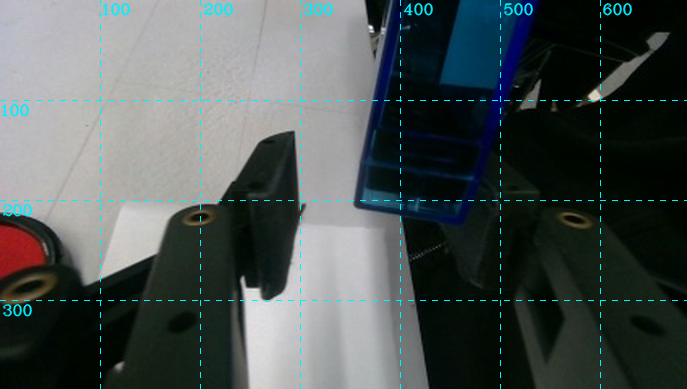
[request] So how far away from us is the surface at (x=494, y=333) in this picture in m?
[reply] 0.211m
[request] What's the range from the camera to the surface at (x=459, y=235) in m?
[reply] 0.099m
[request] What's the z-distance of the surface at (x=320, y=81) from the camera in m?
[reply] 0.297m
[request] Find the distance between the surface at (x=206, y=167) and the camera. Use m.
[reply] 0.223m
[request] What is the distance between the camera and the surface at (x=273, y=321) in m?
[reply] 0.178m
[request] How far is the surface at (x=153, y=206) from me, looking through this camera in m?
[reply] 0.200m
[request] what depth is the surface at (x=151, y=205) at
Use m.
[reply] 0.201m
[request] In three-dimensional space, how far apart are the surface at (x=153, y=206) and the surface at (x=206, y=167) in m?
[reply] 0.040m
